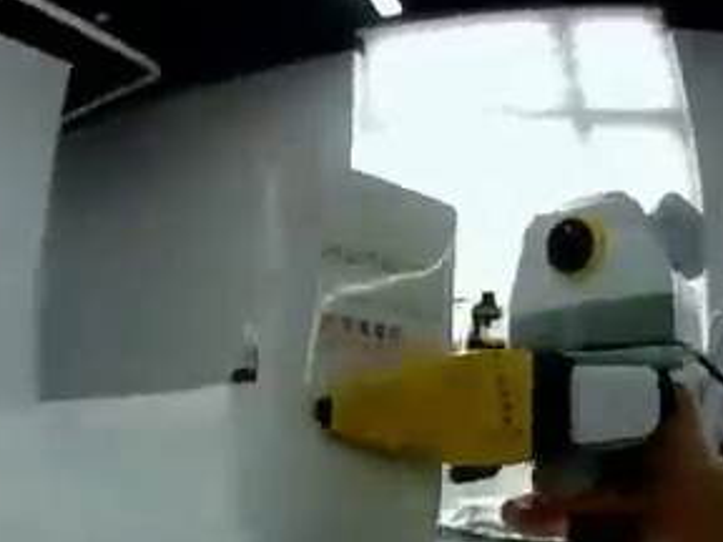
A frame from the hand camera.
> What distance is there between the surface at 395,99 and the surface at 468,294?
109 cm
> What's the camera's distance to the surface at 129,106?
349 cm
> How far back from the lens is the surface at 528,149?
242 cm
> please estimate depth for the surface at 207,151
311 cm
> depth of the surface at 505,262
238 cm
> Estimate the distance that separates the surface at 505,262 and the surface at 528,149.
56 cm
> How far away from the viewer does the surface at 395,99 sit?
269 cm
> Camera-to-surface at 468,294 range?
241 cm
